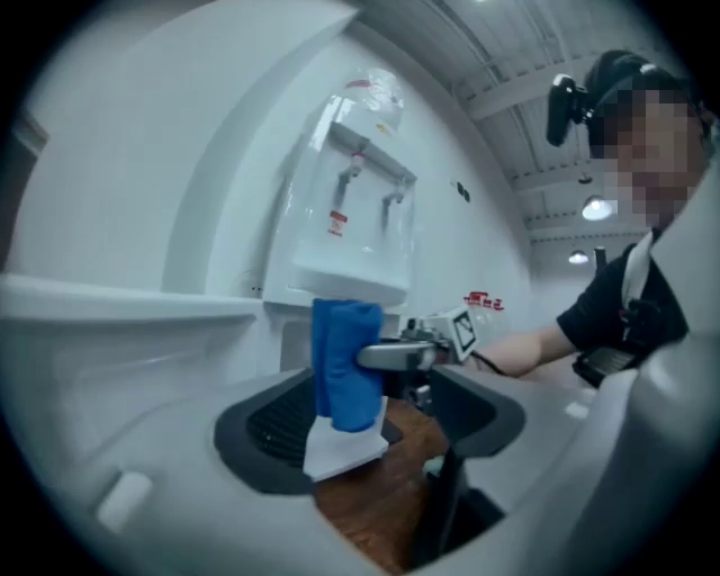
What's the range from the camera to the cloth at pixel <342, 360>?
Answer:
6.4 inches, roughly.
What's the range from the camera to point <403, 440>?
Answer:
15.9 inches, roughly.
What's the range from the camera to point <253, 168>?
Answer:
15.8 inches, roughly.
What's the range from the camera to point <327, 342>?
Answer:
6.3 inches, roughly.
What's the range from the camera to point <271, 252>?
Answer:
8.1 inches, roughly.
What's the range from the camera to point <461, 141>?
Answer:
47.0 inches, roughly.
